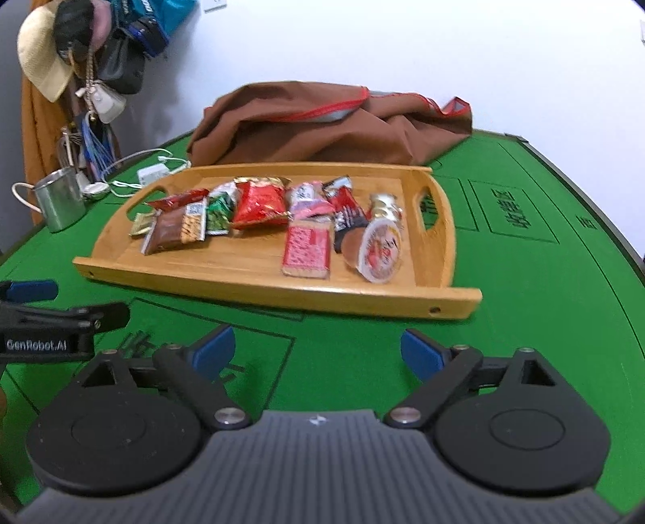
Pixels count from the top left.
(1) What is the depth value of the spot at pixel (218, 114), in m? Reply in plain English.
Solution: The depth of the spot at pixel (218, 114) is 0.44 metres.
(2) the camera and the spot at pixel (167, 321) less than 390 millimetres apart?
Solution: yes
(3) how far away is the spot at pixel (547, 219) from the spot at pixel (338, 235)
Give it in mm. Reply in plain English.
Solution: Measured point to point, the spot at pixel (338, 235) and the spot at pixel (547, 219) are 301 millimetres apart.
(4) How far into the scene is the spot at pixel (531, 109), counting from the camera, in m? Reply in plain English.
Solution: The depth of the spot at pixel (531, 109) is 0.62 metres.
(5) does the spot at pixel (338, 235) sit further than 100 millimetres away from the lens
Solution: yes
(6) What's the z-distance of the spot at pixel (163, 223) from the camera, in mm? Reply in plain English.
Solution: From where the picture was taken, the spot at pixel (163, 223) is about 284 millimetres away.
